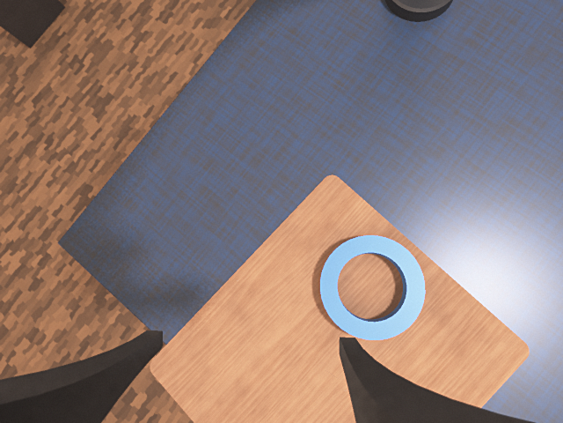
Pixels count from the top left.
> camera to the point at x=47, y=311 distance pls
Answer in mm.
1298 millimeters
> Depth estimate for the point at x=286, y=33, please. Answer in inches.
20.6 inches
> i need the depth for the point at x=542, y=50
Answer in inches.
18.8 inches
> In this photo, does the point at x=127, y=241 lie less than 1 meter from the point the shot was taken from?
Yes
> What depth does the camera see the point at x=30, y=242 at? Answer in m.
1.345 meters
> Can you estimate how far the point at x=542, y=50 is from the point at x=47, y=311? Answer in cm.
146.8 centimeters
